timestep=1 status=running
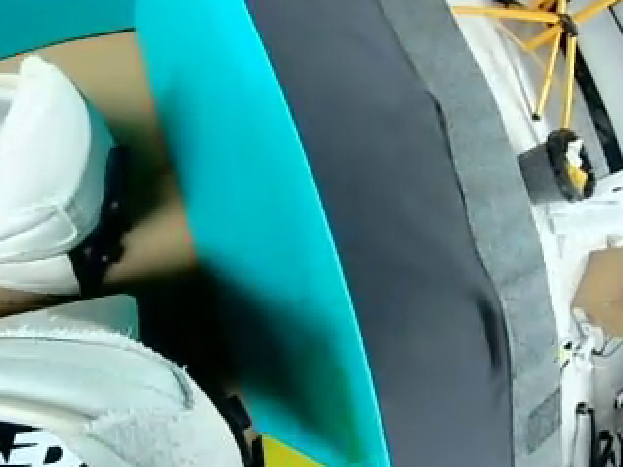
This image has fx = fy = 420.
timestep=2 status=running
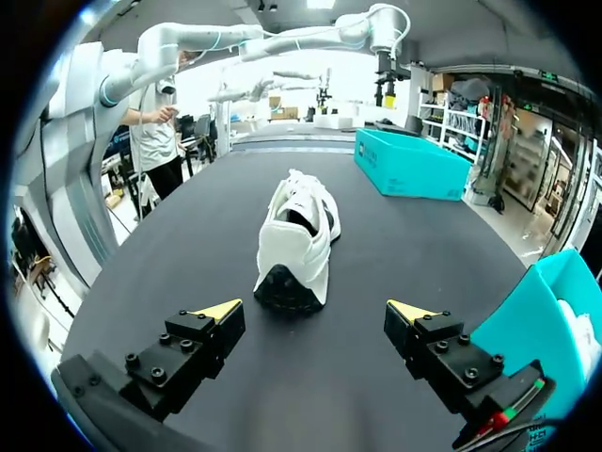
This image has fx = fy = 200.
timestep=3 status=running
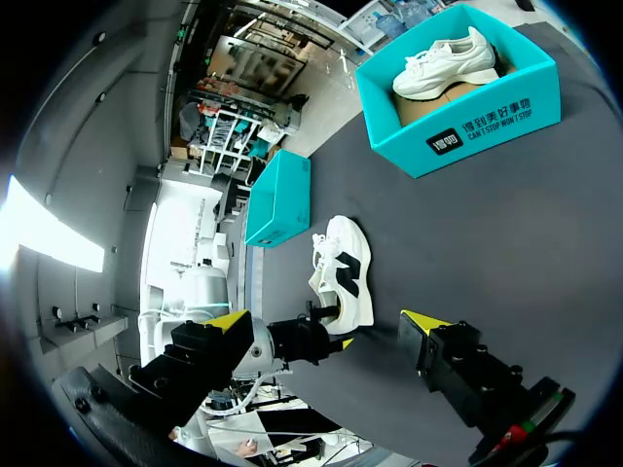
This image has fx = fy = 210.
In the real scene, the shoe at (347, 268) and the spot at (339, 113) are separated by 90.6 inches, point to point.
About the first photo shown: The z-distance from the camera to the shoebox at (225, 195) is 6.3 inches.
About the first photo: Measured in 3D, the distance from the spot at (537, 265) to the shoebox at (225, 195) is 12.8 inches.
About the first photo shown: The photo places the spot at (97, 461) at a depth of 2.2 inches.
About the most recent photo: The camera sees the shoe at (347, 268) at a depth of 17.1 inches.
